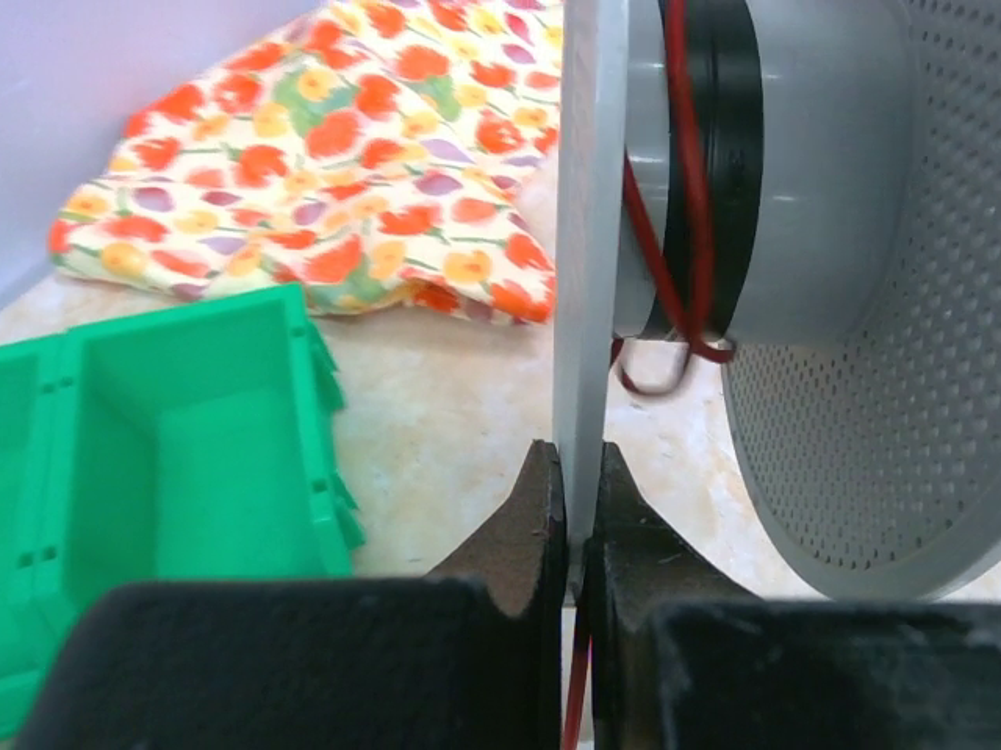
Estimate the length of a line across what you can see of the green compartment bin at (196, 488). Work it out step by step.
Real size ≈ 12.3 cm
Edges: (48, 486), (329, 431)
Size in the image = √((329 − 48)² + (486 − 431)²) = 286 px
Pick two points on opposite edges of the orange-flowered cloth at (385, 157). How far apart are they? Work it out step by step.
Real size ≈ 31.2 cm
Edges: (115, 151), (540, 161)
Size in the image = √((540 − 115)² + (161 − 151)²) = 425 px
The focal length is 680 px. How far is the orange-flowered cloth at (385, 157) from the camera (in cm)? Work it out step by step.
Distance = focal length × real size ÷ size in the image = 680 × 31.2 ÷ 425 = 49.9 cm
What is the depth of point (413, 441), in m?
0.403
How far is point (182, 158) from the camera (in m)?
0.489
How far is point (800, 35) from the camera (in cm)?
12.2
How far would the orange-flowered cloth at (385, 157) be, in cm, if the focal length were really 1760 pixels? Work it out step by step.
Distance = focal length × real size ÷ size in the image = 1760 × 31.2 ÷ 425 = 129.2 cm
